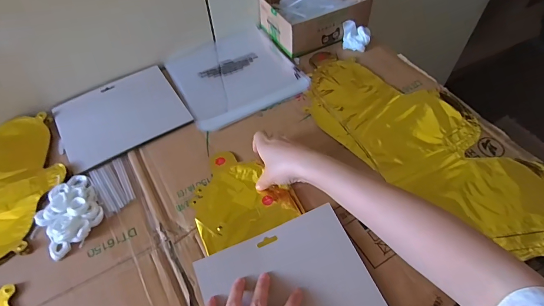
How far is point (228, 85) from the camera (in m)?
0.614
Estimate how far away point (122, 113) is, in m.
0.557
